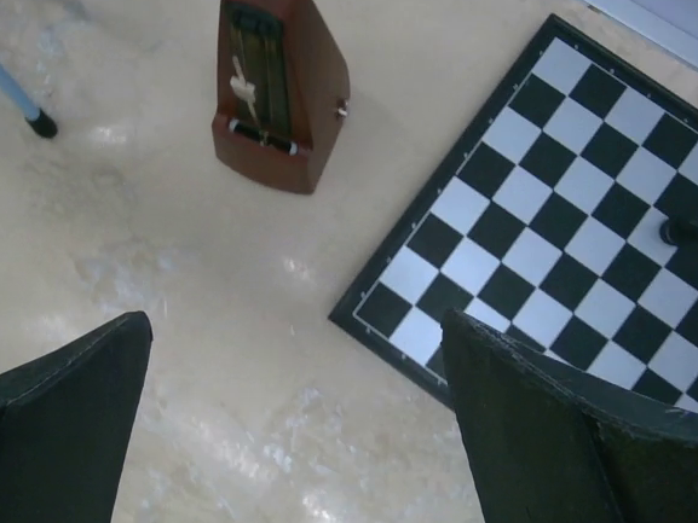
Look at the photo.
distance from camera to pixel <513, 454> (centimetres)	10.3
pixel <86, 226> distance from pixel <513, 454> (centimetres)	44.6
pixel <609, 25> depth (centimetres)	47.7
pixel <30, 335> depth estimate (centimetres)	44.8
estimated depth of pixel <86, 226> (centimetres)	45.3
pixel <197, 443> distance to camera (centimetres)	45.0
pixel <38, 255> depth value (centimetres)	45.1
